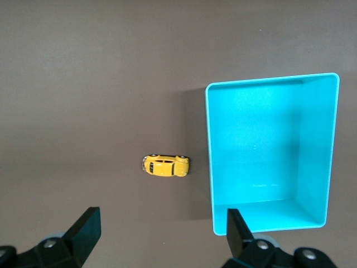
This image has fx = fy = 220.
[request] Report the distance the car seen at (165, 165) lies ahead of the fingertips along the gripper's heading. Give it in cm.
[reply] ~32.7 centimeters
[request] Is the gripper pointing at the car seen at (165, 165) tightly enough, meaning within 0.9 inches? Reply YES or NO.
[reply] NO
